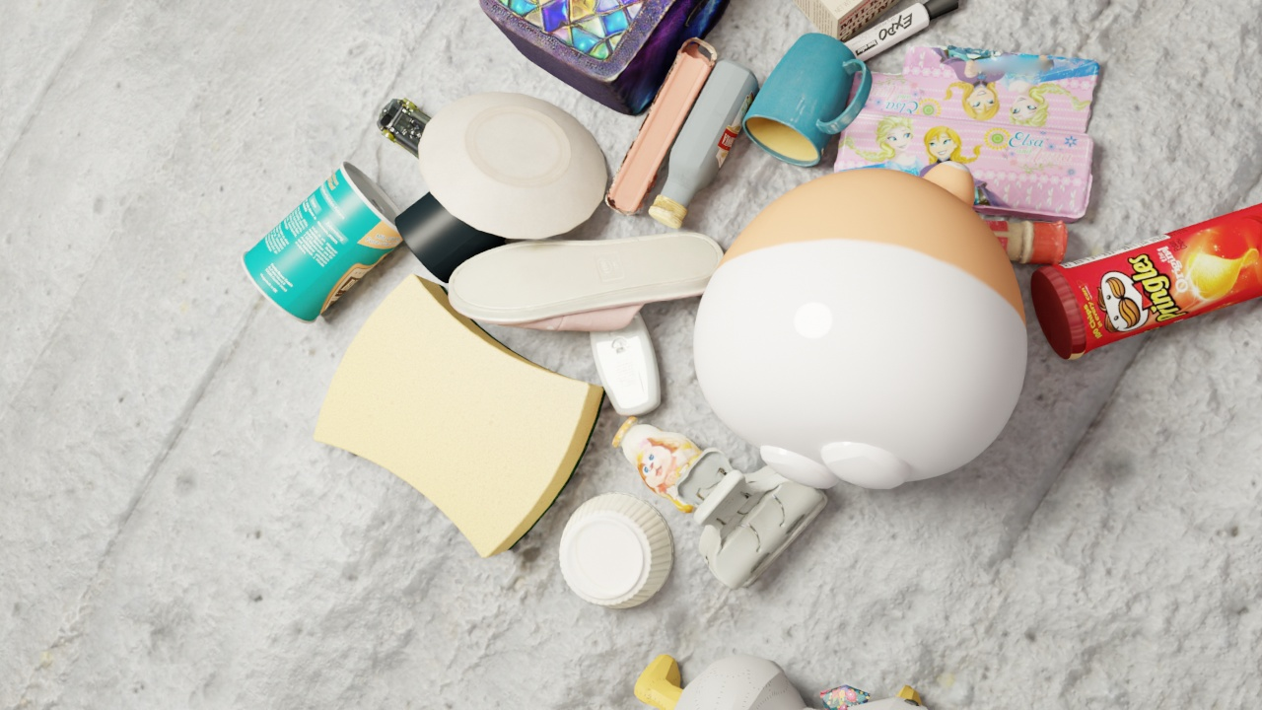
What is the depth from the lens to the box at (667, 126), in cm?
89.5
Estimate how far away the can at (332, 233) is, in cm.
94.8
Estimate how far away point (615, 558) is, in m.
0.848
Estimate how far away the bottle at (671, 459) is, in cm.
87.6
